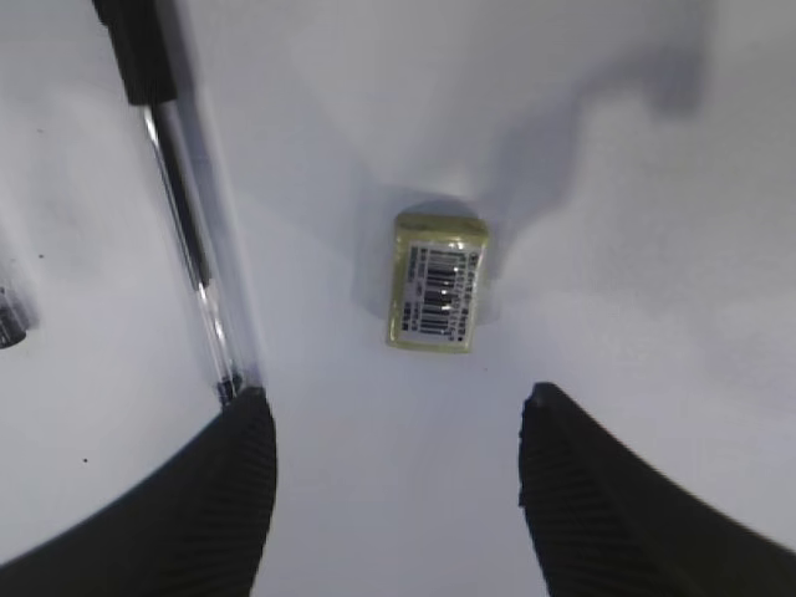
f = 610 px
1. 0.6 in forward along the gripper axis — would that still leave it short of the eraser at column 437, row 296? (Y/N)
Y
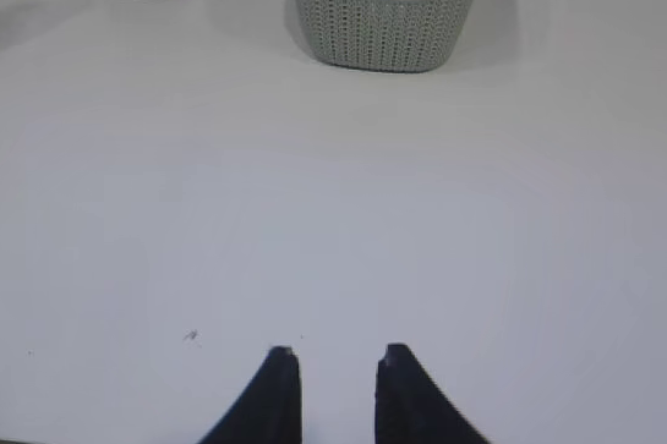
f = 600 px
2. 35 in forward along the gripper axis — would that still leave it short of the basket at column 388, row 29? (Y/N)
N
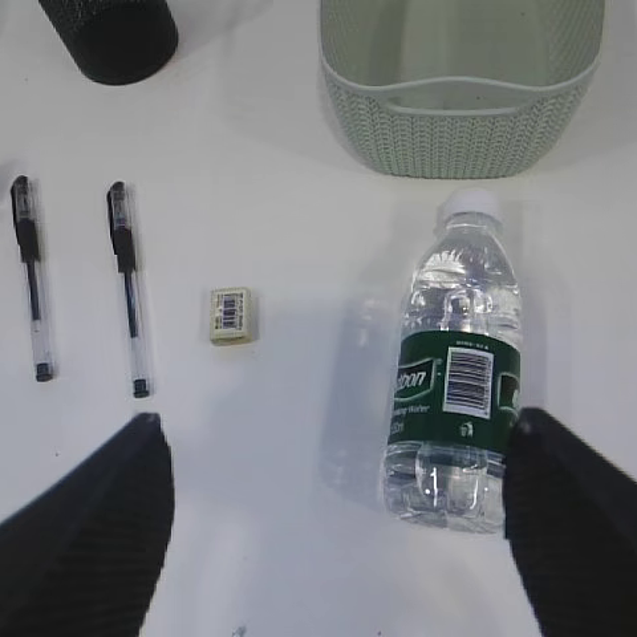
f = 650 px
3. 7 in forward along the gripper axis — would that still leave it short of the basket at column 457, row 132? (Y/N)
Y
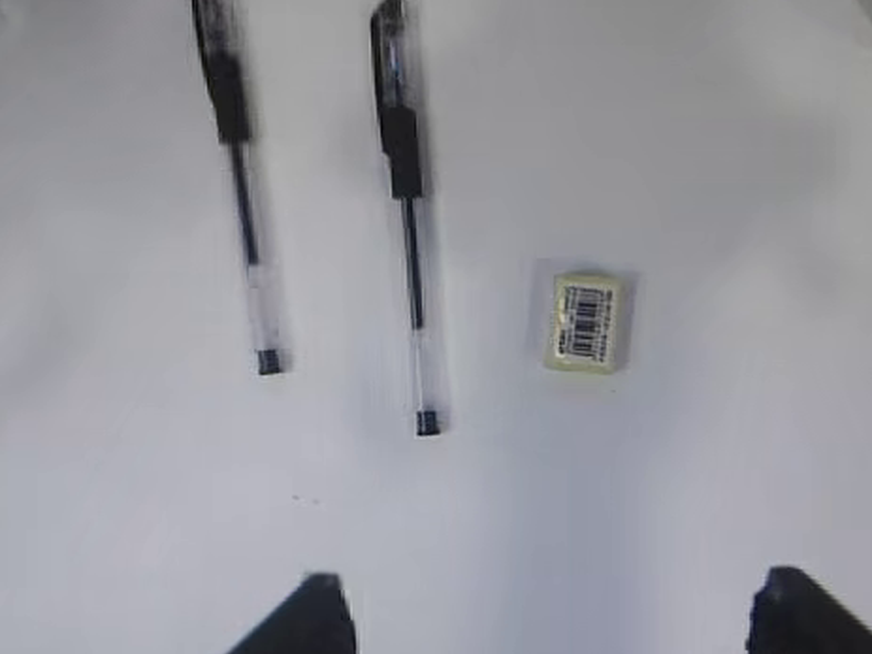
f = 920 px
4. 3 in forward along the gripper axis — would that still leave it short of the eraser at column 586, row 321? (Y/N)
Y
